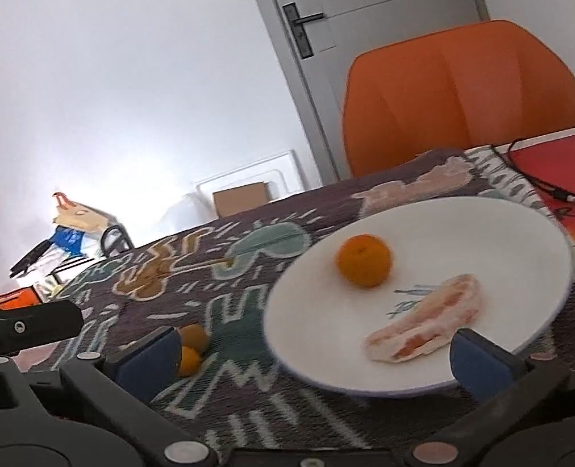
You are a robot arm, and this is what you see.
the point at (66, 401) distance to camera: 7.8 cm
distance camera to the point at (356, 375): 23.4 cm
depth order the point at (129, 294) vs the point at (160, 255) - farther: the point at (160, 255)
the point at (242, 314) distance from lens: 36.5 cm
farther target (the point at (516, 367), the point at (245, 196)): the point at (245, 196)
